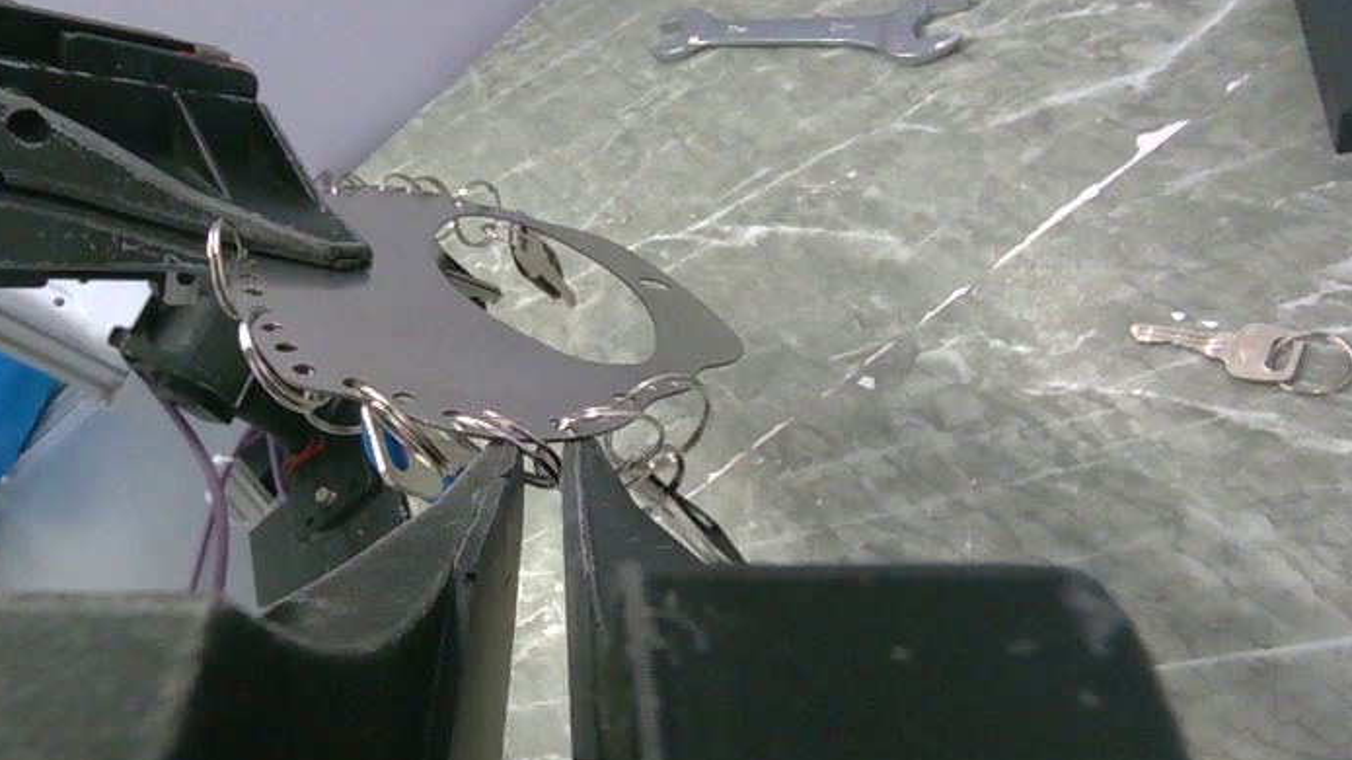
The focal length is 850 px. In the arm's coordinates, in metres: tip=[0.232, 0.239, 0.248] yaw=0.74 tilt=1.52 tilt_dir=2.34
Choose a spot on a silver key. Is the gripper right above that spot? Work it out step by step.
Silver key: at (1259, 343)
Where the gripper would land: (912, 728)
Gap right in the picture ≈ 0.153 m
Gap up in the picture ≈ 0.113 m
Picture right, in the arm's axes = (cos(yaw), sin(yaw)) = (cos(0.74), sin(0.74)) = (0.738, 0.674)
Picture up, in the arm's axes = (-sin(yaw), cos(yaw)) = (-0.674, 0.738)
Move = gap right · picture right + gap up · picture up = 0.153 · (0.738, 0.674) + 0.113 · (-0.674, 0.738) = (0.037, 0.187) m
Target = tip + move = (0.232, 0.239) + (0.037, 0.187) = (0.269, 0.426) m
Distance to move = √(0.037² + 0.187²) = 0.191 m
Lined up (within 0.02 m)? 0.191 ≥ 0.02, so no
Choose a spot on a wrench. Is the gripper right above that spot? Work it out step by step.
Wrench: at (875, 32)
Where the gripper would land: (912, 728)
Gap right in the picture ≈ 0.067 m (measured in the arm's xy plane; from this camera angle, the point appears left of the landing spot)
Gap up in the picture ≈ 0.369 m
Picture right, in the arm's axes = (cos(yaw), sin(yaw)) = (cos(0.74), sin(0.74)) = (0.738, 0.674)
Picture up, in the arm's axes = (-sin(yaw), cos(yaw)) = (-0.674, 0.738)
Move = gap right · picture right + gap up · picture up = 0.067 · (0.738, 0.674) + 0.369 · (-0.674, 0.738) = (-0.199, 0.317) m
Target = tip + move = (0.232, 0.239) + (-0.199, 0.317) = (0.033, 0.556) m
Distance to move = √((-0.199)² + 0.317²) = 0.374 m
Lined up (within 0.02 m)? 0.374 ≥ 0.02, so no
